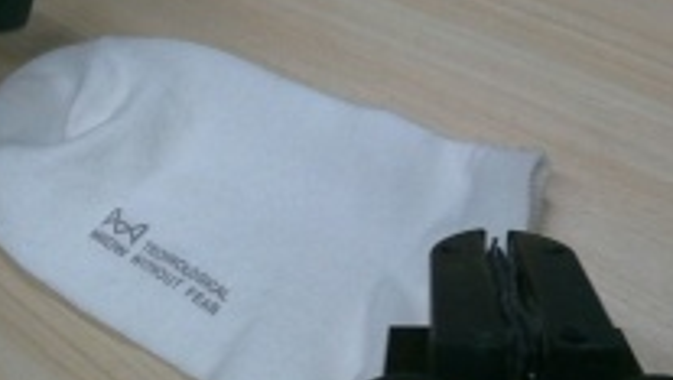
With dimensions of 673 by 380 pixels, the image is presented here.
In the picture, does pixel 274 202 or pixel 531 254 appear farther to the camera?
pixel 274 202

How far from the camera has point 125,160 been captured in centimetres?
20.1

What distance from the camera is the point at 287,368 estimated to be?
0.158m

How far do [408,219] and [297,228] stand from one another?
1.08 inches

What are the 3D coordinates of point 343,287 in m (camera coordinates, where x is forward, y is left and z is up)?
(0.165, -0.002, -0.023)

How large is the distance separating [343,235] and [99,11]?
0.418 feet

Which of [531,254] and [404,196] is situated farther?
[404,196]

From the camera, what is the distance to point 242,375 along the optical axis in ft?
0.523

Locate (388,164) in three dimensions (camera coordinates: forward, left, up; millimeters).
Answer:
(182, -14, 6)

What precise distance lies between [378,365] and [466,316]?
3.09 inches

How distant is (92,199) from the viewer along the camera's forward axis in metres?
0.196

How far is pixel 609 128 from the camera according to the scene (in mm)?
173

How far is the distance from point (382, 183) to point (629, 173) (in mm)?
61

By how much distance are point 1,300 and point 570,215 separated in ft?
0.471

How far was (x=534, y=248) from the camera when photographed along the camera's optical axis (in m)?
0.092

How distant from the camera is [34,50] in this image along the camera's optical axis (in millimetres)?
243

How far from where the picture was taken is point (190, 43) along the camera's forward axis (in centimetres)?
22.6

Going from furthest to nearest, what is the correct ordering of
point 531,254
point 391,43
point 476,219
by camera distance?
point 391,43 > point 476,219 > point 531,254

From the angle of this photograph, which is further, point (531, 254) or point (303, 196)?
point (303, 196)

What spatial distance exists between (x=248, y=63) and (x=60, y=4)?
0.258 ft

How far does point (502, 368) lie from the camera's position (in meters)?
0.072

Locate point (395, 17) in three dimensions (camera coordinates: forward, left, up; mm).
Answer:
(213, -18, 51)

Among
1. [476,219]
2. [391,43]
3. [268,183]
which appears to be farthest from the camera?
[391,43]
